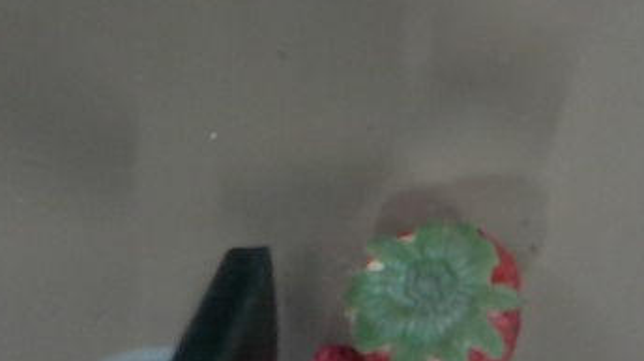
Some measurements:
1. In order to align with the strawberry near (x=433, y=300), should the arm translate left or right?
Left.
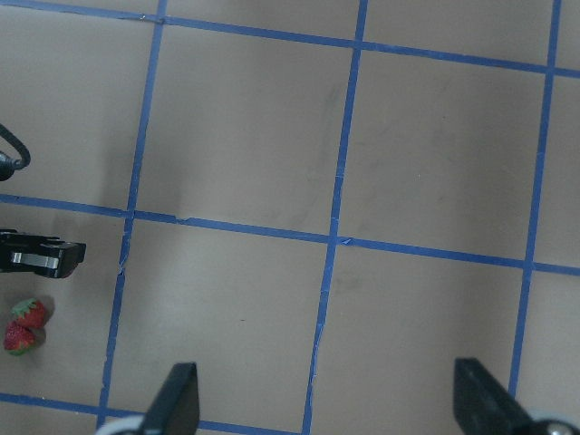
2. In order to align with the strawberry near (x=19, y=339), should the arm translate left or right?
Left.
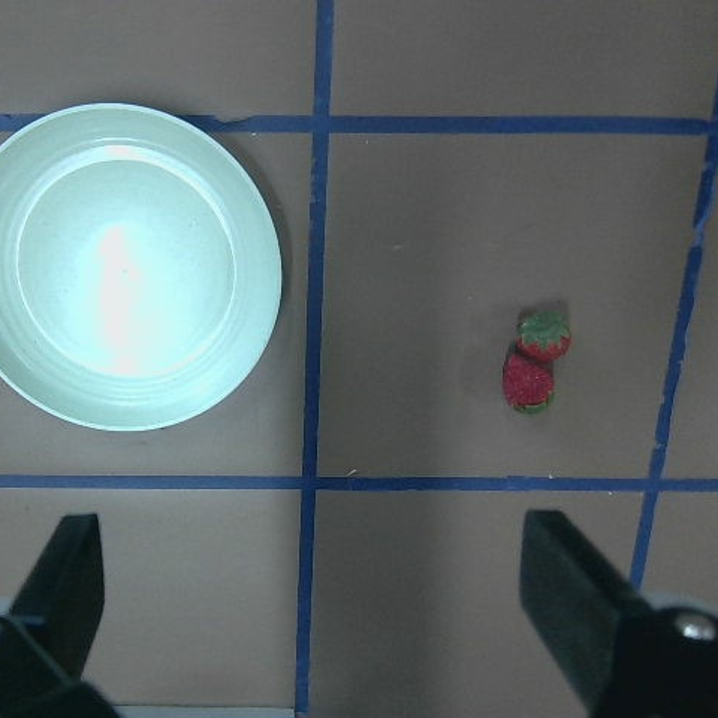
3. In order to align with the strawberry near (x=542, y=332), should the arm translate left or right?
Right.
